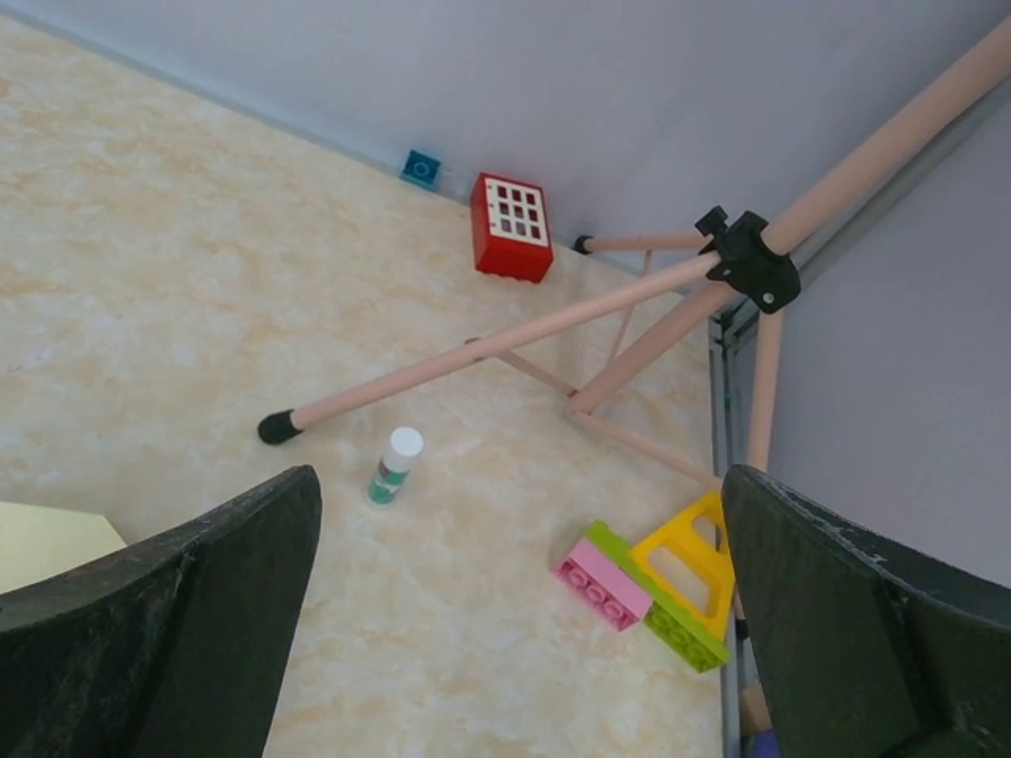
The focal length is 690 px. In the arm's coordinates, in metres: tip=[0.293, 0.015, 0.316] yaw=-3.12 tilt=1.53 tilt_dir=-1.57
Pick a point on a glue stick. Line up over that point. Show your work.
Glue stick: at (406, 441)
Where the gripper would land: (314, 738)
Offset right in the image ≈ 0.013 m
Offset up in the image ≈ 0.145 m
Image right, in the arm's axes = (cos(yaw), sin(yaw)) = (cos(-3.12), sin(-3.12)) = (-1.000, -0.022)
Image up, in the arm's axes = (-sin(yaw), cos(yaw)) = (0.022, -1.000)
Move = offset right · image right + offset up · image up = 0.013 · (-1.000, -0.022) + 0.145 · (0.022, -1.000) = (-0.010, -0.145) m
New position = tip + move = (0.293, 0.015) + (-0.010, -0.145) = (0.283, -0.130) m
Length of the move = √((-0.010)² + (-0.145)²) = 0.145 m
Lined up already (within 0.02 m)? 0.145 ≥ 0.02, so no
